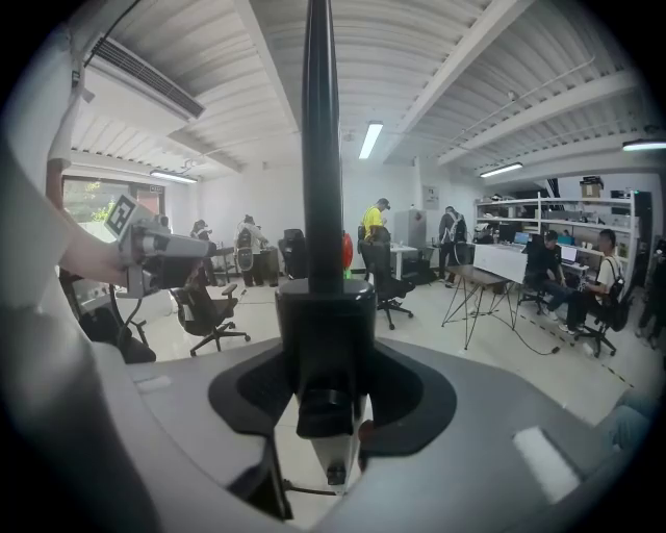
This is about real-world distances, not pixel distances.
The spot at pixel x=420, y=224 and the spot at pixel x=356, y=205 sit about 1.47 meters from each other.
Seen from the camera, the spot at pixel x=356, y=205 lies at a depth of 3.44 meters.
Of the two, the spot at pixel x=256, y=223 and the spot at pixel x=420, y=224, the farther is the spot at pixel x=256, y=223.
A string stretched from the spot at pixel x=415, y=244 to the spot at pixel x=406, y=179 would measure 1.63 meters.
